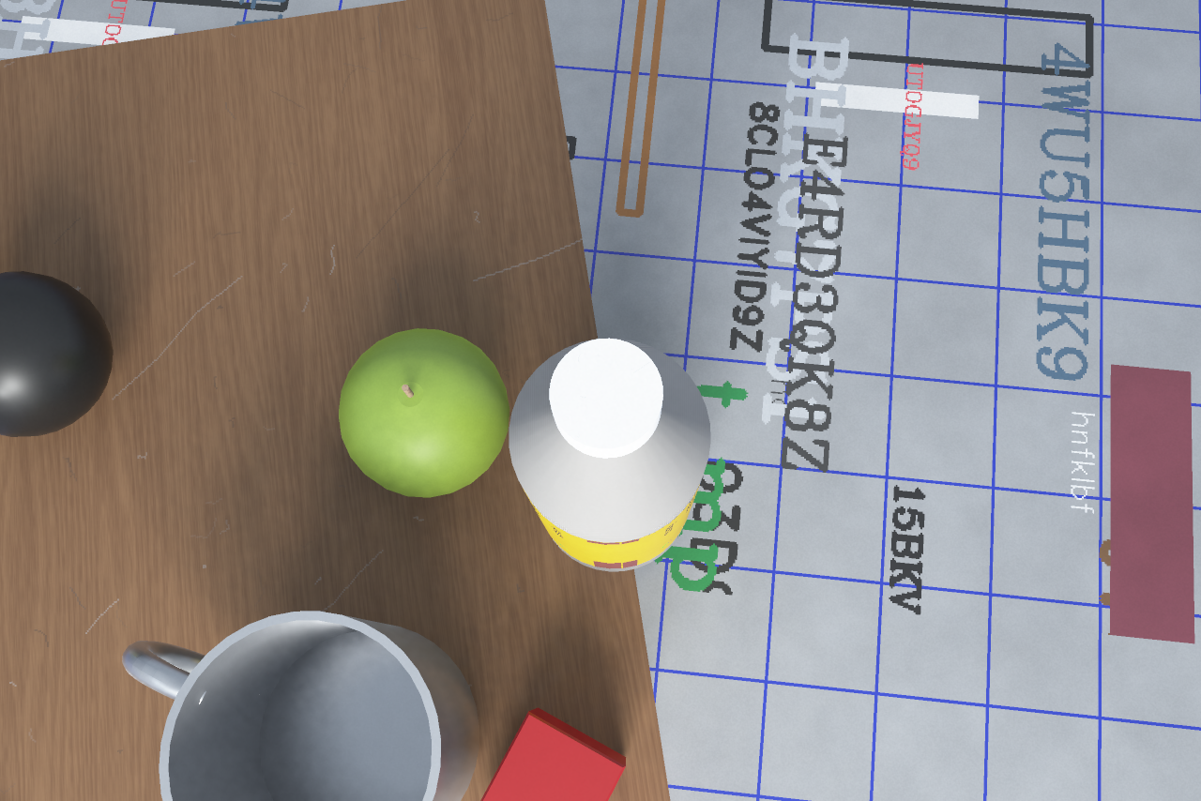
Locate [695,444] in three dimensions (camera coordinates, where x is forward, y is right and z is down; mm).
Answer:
(341, 29, 13)

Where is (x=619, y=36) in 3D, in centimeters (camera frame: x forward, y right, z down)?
(52.2, 0.9, -16.8)

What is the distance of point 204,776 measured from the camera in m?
0.388

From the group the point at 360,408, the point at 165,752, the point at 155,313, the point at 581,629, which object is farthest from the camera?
the point at 155,313

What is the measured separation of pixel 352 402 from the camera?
0.429 metres

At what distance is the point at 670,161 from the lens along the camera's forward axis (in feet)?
1.664

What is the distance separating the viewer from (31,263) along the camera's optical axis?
50.3 centimetres

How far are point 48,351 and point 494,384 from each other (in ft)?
0.558

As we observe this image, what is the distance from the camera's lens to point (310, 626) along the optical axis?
0.398m

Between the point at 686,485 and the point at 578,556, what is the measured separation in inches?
4.12

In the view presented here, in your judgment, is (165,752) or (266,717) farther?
(266,717)

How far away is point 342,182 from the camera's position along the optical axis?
0.508m

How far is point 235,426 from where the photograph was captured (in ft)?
1.586

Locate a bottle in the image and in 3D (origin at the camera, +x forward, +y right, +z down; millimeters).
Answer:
(611, 450), at (298, 3, 13)

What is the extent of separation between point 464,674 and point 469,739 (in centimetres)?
3.7

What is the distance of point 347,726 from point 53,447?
0.574ft

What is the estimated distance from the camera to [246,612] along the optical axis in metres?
0.465

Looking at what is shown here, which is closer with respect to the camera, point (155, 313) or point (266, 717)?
point (266, 717)
